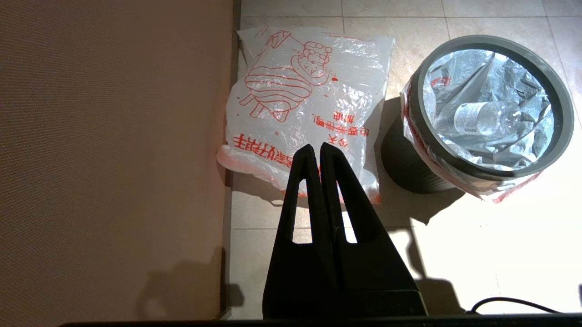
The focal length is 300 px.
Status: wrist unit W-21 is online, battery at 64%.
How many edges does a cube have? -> Twelve edges
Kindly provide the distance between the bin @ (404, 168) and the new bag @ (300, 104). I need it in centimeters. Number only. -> 27.8
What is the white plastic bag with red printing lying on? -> The white plastic bag is lying on the tiled floor.
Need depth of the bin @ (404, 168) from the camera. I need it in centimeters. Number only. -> 68.6
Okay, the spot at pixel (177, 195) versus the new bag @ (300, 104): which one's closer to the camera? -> spot at pixel (177, 195)
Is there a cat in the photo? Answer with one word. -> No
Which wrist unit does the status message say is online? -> The wrist unit that is online is W-21.
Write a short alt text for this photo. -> A black gripper points toward a tiled floor with a printed plastic bag and a lined round bin.
